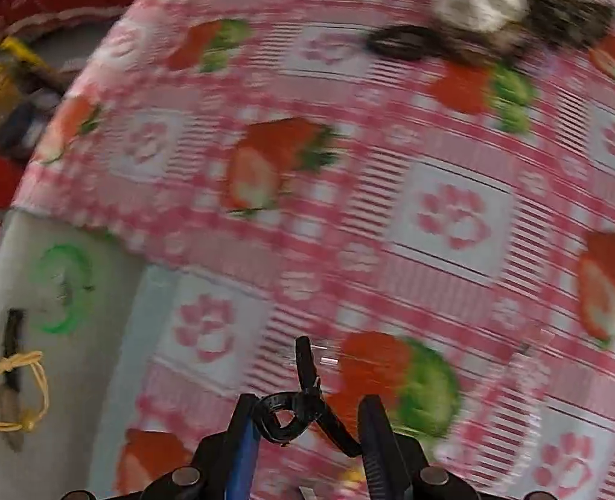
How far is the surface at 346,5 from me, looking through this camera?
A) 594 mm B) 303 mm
B
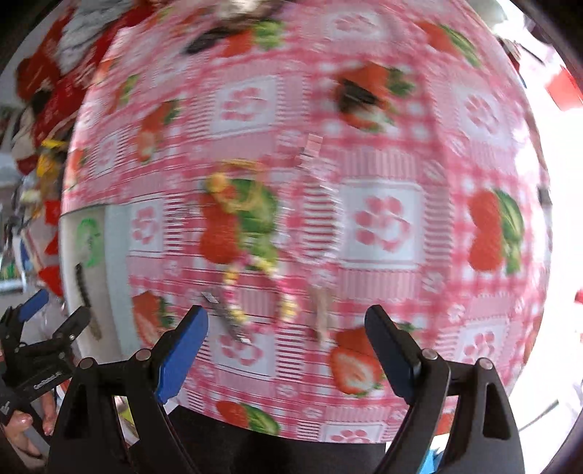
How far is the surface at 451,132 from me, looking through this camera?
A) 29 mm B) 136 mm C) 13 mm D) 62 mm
B
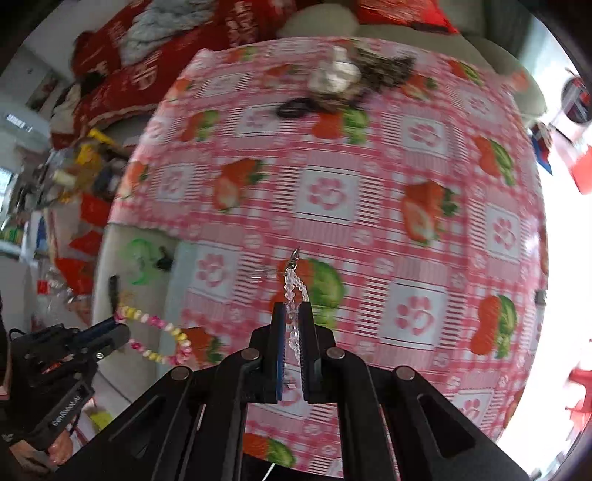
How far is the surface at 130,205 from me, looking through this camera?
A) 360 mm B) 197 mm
A
